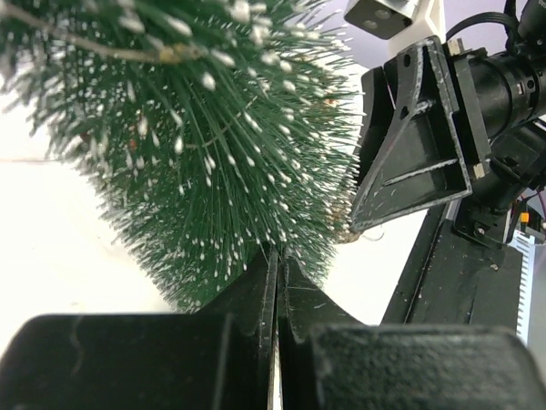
Measured in 3D, the distance from the spot at pixel column 300, row 254 to the spot at pixel column 170, row 217 is 5.1 cm.
Measured in 3D, the distance from the spot at pixel column 523, row 167 to the spot at pixel column 250, row 89 is 47.7 cm.
Measured in 3D, the distance from the spot at pixel column 184, row 156 to the spot at pixel column 440, row 167 is 18.5 cm.
The spot at pixel column 157, row 222 is farther from the camera than the spot at pixel column 250, row 89 by 3.1 cm.
In this image, the depth of the spot at pixel column 184, row 156 is roughly 10.9 cm.
Subtracting the depth of the spot at pixel column 170, row 217 from that of the spot at pixel column 440, row 167 gives 10.6 cm.
